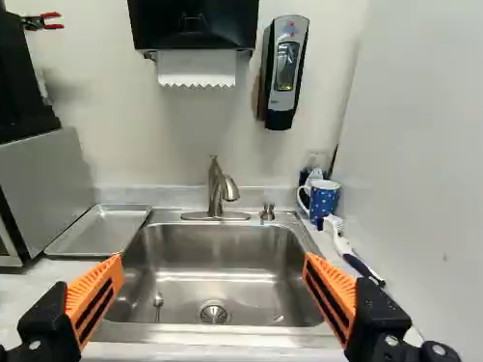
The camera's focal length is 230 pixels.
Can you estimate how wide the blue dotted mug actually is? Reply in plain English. Approximately 8.3 centimeters.
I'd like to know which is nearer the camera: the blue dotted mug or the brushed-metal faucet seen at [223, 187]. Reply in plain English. The nearer one is the brushed-metal faucet.
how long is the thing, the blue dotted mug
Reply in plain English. Around 13.0 centimeters, longest side.
